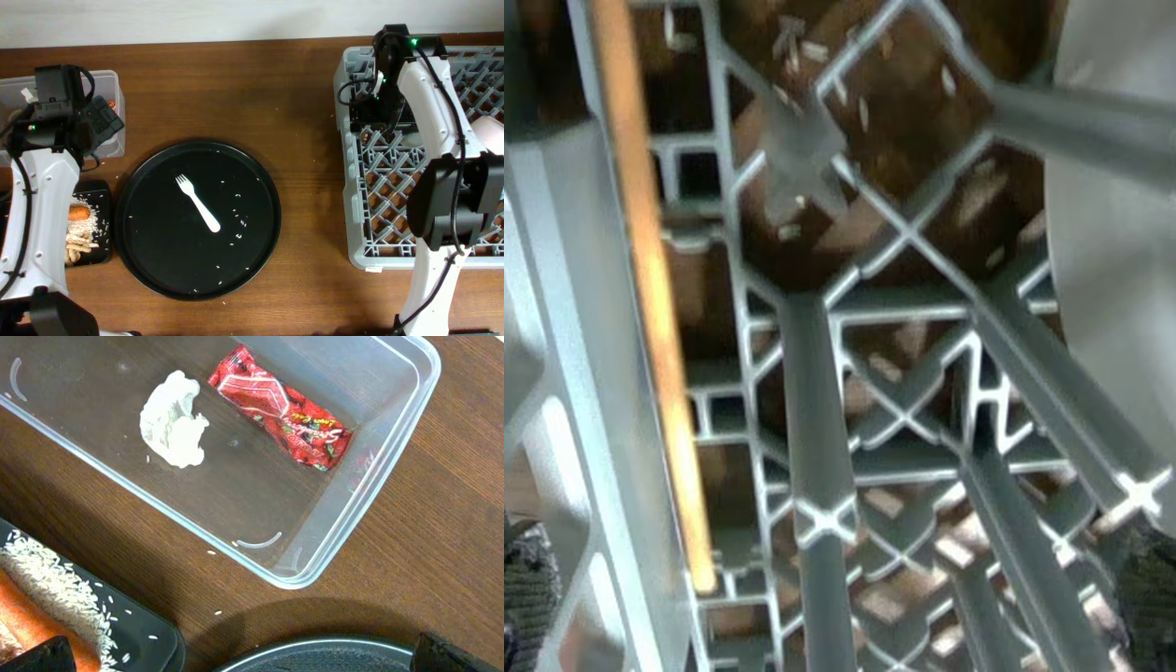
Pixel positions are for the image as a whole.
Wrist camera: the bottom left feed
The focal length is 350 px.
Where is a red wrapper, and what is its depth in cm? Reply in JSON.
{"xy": [278, 409], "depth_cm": 30.4}
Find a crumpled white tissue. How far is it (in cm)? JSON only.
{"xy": [172, 420], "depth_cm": 27.9}
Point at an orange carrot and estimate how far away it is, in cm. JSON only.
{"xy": [25, 613], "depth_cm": 24.9}
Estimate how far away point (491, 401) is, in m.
0.34
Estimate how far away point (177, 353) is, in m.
0.31
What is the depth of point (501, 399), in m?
0.34
